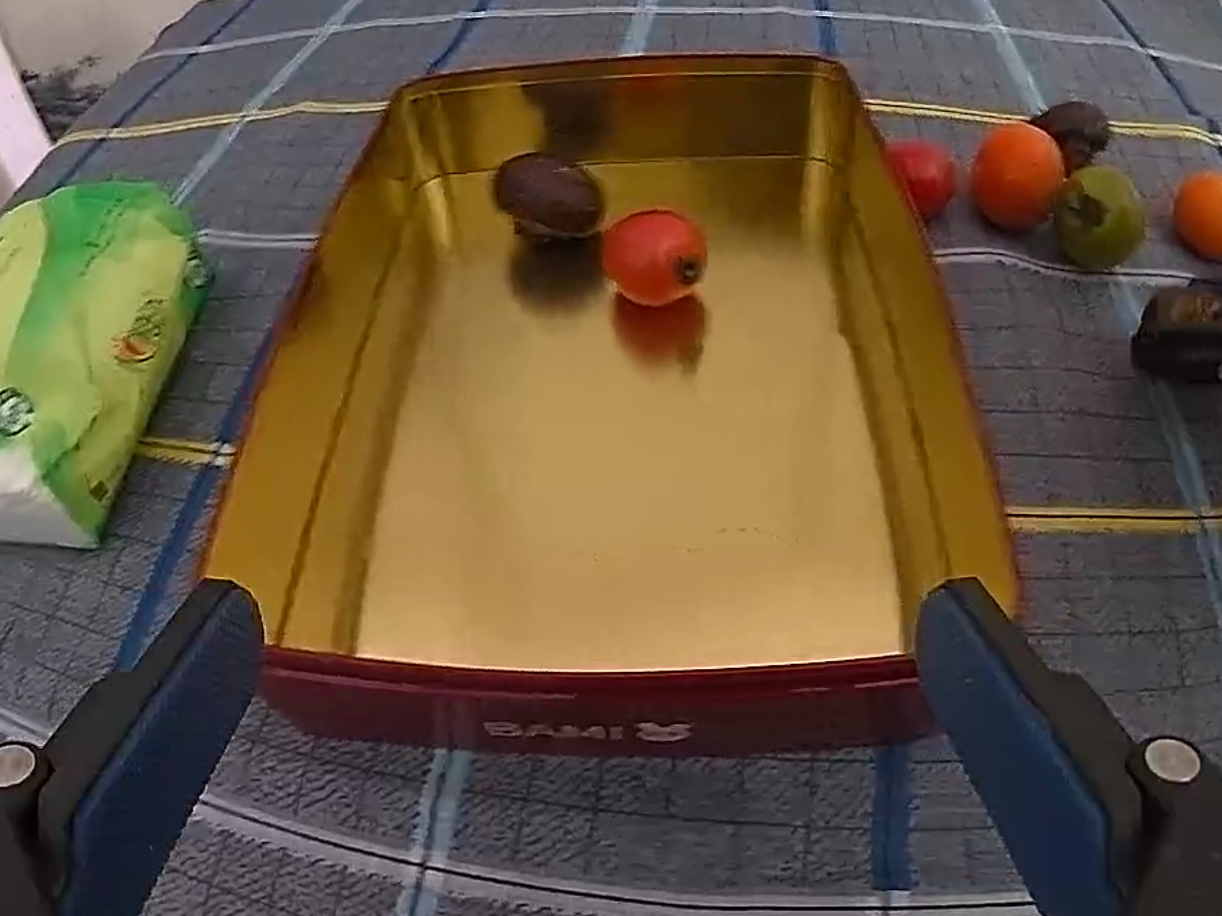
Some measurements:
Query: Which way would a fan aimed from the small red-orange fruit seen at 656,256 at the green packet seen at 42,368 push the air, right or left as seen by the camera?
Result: Left
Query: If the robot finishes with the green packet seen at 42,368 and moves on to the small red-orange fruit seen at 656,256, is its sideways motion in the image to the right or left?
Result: Right
